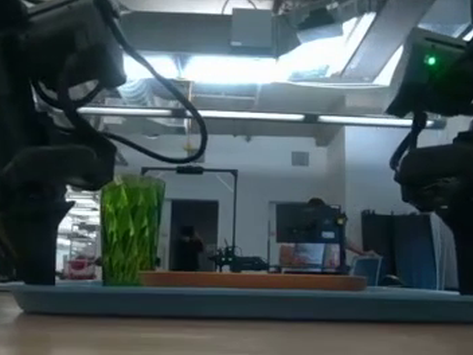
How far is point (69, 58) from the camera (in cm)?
32.9
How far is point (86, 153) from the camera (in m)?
0.292
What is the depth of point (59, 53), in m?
0.326
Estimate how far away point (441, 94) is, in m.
0.374
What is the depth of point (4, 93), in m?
0.333
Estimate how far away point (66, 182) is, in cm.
39.8
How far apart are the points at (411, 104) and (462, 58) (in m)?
0.051
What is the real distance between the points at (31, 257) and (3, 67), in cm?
14.6
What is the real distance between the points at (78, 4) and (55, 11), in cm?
2.1
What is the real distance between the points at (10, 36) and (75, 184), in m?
0.129
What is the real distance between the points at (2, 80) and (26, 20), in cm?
5.0
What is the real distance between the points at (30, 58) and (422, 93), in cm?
31.9
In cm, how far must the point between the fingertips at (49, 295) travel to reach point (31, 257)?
3.5
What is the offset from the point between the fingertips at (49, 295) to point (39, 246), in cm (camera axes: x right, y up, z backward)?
-0.3, 3.9, 1.0
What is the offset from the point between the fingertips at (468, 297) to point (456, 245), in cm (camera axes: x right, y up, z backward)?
-0.7, 4.3, -0.5
